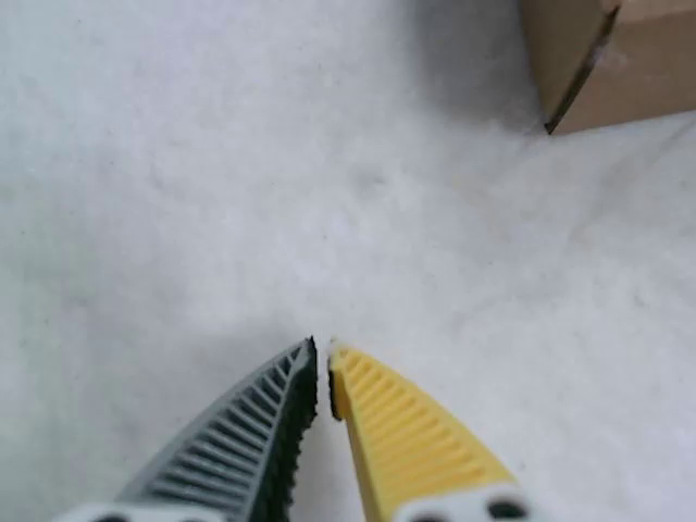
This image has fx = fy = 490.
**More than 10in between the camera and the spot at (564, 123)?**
No.

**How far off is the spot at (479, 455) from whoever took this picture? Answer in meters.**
I'd estimate 0.088m.

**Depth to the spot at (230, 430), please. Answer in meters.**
Depth: 0.096m.

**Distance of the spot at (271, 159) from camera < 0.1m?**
No.

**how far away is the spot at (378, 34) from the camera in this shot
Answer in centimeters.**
18.0cm from the camera.

